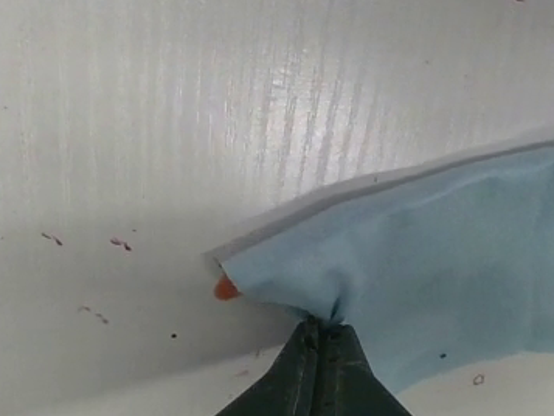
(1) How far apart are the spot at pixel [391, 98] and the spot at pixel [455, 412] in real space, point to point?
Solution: 10.4cm
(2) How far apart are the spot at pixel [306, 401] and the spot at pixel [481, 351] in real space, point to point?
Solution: 9.8cm
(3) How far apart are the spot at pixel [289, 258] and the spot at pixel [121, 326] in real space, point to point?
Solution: 4.1cm
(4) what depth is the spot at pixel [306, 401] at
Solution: 9.3cm
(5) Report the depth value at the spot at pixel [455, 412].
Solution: 18.1cm
